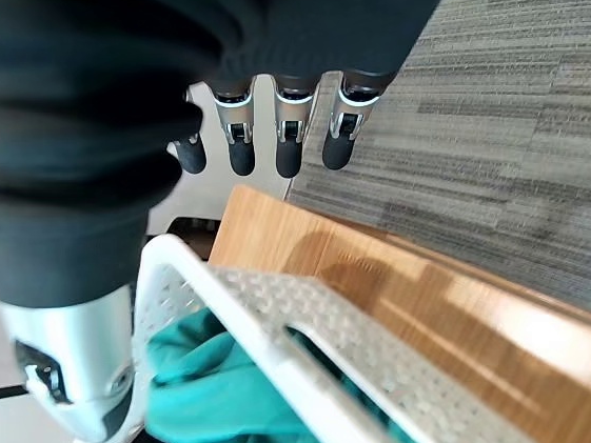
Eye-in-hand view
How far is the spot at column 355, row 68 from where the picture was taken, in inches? Estimated at 3.3 in.
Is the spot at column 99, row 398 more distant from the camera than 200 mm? Nope
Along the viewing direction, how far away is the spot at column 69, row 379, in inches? I'd estimate 2.3 in.
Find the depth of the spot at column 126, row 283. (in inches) Its depth is about 2.4 in.
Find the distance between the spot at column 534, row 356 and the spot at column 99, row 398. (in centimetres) Just about 18.2 cm.
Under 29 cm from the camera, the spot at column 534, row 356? Yep
